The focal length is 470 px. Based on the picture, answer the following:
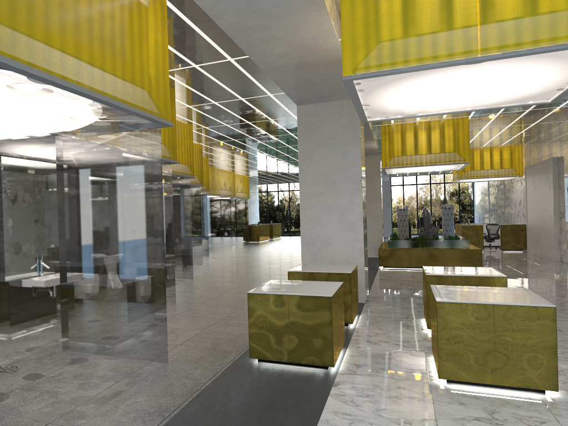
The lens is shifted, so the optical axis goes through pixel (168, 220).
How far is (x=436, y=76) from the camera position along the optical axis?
6300mm

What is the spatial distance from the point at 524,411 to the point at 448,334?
3.73 feet

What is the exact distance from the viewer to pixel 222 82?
12467mm

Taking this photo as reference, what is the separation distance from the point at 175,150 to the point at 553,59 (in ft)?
27.9

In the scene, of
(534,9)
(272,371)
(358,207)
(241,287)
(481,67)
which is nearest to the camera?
(534,9)

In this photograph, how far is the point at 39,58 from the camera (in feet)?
16.2

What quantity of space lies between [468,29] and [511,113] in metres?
15.1

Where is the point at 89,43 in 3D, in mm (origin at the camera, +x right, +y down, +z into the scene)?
(-957, -2147, 5753)

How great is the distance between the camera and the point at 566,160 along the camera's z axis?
64.1ft

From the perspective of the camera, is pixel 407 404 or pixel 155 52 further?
pixel 155 52

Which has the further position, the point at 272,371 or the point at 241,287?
the point at 241,287

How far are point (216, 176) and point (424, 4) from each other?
28100 millimetres

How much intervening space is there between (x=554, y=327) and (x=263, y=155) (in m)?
22.7

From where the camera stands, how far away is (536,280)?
50.7 ft

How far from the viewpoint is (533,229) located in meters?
24.0

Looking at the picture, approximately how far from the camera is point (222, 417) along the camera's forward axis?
219 inches

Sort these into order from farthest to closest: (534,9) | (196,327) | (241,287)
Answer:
1. (241,287)
2. (196,327)
3. (534,9)

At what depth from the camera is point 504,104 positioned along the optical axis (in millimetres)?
8078

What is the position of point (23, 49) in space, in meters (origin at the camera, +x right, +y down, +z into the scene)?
(-1.45, -1.71, 4.73)

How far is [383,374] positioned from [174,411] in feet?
10.7

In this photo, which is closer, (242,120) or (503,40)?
(503,40)

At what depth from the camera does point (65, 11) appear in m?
5.34

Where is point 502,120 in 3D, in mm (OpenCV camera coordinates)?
(13294, -3982, 18830)
